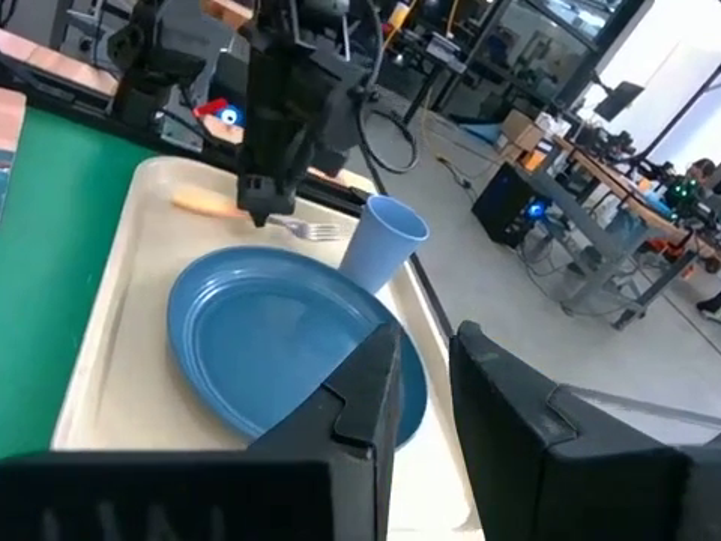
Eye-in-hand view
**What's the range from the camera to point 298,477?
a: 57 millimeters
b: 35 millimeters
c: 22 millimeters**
b

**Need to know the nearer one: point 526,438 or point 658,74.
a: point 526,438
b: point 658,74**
a

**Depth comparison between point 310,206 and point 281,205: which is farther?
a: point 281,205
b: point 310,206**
b

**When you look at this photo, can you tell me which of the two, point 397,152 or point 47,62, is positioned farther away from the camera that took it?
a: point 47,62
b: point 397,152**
b

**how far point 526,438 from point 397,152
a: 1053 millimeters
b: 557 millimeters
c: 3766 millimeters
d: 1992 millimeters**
c

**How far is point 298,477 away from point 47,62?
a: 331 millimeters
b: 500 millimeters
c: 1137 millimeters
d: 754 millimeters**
d

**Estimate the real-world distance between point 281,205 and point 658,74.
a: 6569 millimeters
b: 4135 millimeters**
b

